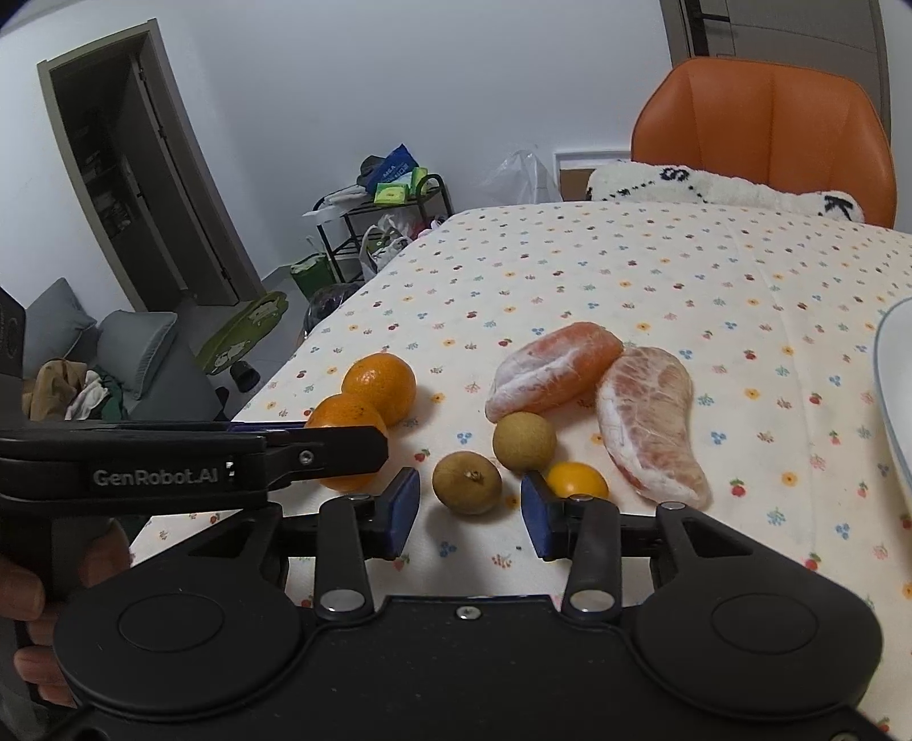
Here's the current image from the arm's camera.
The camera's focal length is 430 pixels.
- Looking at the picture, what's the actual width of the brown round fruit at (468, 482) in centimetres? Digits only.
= 2.8
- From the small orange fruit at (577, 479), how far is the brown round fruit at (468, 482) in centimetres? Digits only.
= 4.2
